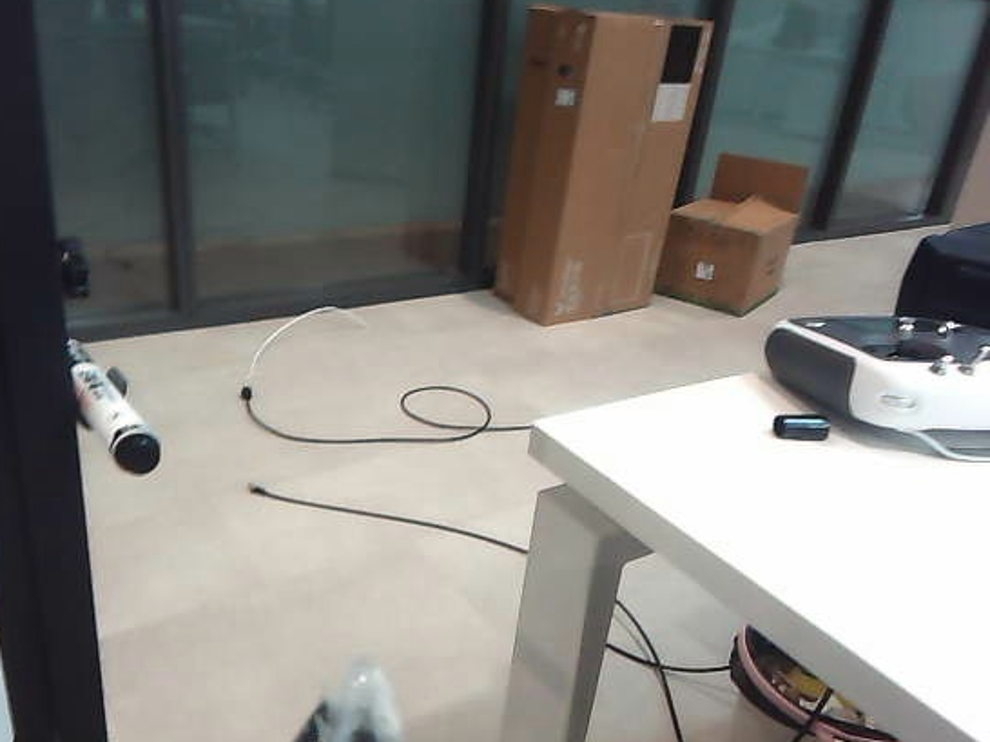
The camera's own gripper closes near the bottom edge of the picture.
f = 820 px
Which way should I jog the tool to line it up with the pen @ column 111, row 414, left or right? left
Tool tip moves 30 cm along its heading. Still short of the pen @ column 111, row 414 afterwards? Write 1 for yes and 0 for no. 0
